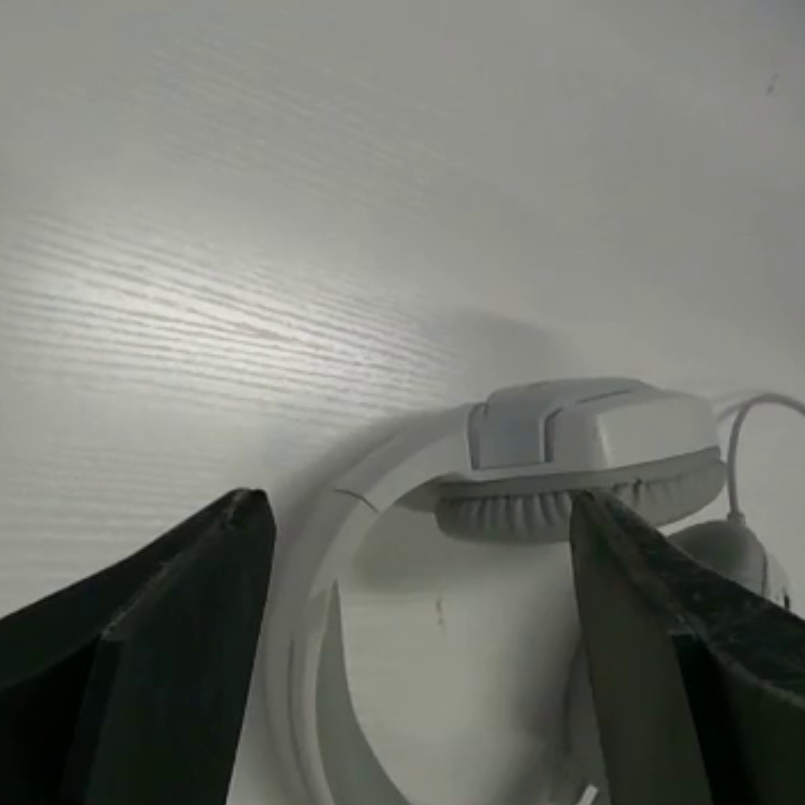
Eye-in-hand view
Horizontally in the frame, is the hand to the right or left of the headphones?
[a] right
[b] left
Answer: b
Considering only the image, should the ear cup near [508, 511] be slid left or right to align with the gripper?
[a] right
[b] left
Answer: b
